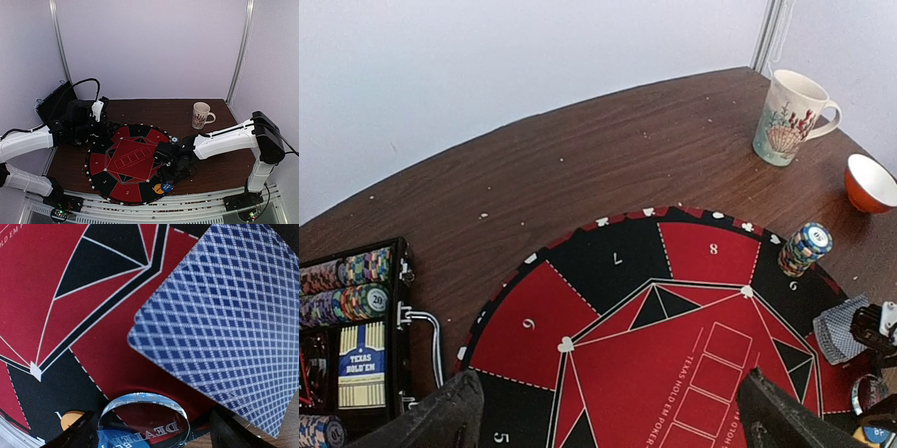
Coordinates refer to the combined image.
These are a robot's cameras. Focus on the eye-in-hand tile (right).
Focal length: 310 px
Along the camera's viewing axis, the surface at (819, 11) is 501 millimetres out.
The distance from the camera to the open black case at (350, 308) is 254 millimetres.
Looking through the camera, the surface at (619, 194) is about 405 millimetres away.
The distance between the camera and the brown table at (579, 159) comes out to 444 millimetres.
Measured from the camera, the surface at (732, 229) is 373 millimetres away.
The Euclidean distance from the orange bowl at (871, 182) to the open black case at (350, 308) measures 768 millimetres.
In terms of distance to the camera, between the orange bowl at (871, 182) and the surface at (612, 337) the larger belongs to the orange bowl at (871, 182).
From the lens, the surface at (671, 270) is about 339 millimetres away.
